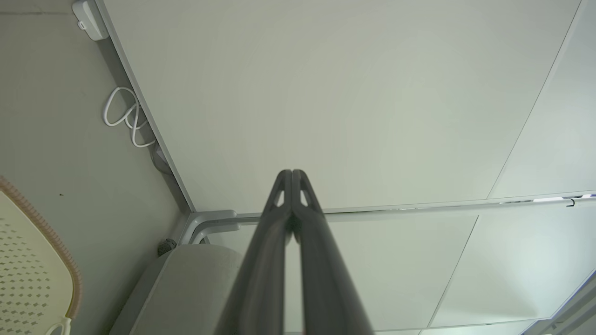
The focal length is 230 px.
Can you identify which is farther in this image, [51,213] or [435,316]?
[435,316]

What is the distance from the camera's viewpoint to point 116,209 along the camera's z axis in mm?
606

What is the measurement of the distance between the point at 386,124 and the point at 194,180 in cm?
66.7

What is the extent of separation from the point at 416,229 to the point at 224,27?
3.103 feet

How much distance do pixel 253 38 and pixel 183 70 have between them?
0.702 feet

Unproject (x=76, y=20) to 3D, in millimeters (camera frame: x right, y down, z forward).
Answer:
(-540, -344, 515)

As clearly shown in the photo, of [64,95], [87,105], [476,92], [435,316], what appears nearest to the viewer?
[64,95]

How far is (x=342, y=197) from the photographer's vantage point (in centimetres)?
82.7

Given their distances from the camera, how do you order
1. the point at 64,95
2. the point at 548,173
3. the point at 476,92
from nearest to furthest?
the point at 64,95 < the point at 476,92 < the point at 548,173

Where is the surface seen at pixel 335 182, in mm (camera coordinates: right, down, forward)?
(129, 74, 791)

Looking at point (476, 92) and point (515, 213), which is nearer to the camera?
point (476, 92)

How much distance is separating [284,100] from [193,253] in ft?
1.818

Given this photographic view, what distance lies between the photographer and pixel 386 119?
2.201 ft

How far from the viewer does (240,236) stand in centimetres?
94.8

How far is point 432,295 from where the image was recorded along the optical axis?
112.4 centimetres

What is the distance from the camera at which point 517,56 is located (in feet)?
1.869

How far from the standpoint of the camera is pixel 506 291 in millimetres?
1099

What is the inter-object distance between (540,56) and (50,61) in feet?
3.902

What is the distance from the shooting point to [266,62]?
0.592m

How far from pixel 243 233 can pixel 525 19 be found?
1107mm

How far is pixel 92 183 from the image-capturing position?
54.0 cm

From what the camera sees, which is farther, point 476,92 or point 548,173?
point 548,173

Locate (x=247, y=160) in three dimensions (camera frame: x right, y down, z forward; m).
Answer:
(-0.168, -0.002, 0.753)
